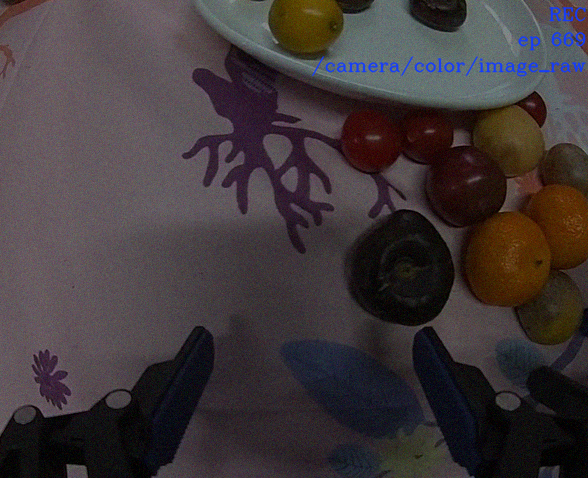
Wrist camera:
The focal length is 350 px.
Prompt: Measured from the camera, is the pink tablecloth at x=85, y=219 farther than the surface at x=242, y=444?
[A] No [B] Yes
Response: B

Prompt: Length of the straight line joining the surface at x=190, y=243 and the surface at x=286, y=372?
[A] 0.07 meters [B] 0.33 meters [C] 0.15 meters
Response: A

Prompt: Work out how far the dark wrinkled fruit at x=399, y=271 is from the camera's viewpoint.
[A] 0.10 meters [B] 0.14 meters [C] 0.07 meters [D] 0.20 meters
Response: B

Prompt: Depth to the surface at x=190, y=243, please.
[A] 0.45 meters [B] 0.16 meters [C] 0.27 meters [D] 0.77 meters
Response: B

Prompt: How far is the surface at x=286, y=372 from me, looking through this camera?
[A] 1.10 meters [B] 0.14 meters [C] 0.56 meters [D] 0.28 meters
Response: B

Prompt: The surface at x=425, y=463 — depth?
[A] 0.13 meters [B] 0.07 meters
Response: A

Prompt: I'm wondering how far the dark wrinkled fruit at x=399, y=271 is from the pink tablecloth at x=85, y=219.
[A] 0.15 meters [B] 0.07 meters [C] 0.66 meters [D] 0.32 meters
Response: A

